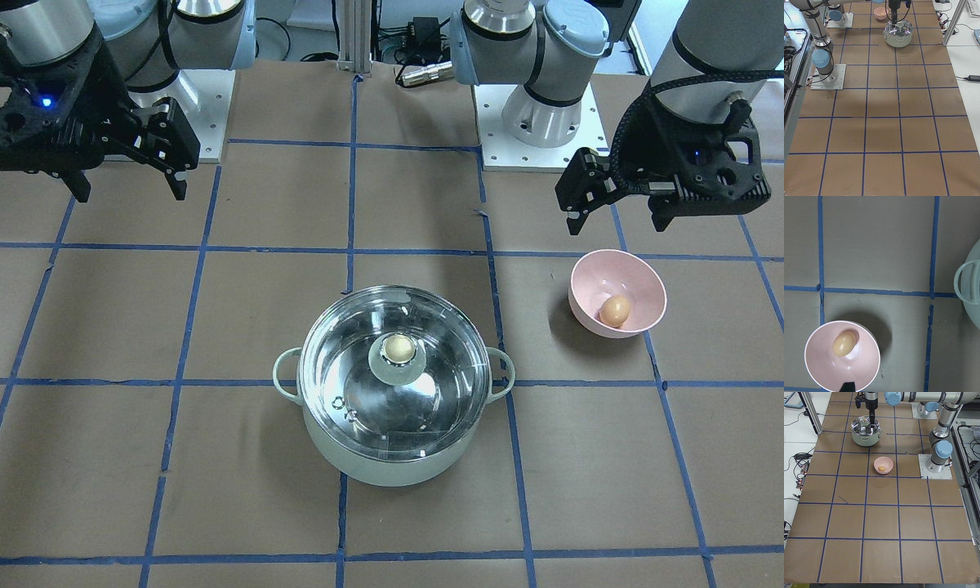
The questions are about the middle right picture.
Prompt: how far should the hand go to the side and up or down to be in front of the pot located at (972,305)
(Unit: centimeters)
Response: right 11, then up 4

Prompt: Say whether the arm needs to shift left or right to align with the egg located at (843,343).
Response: left

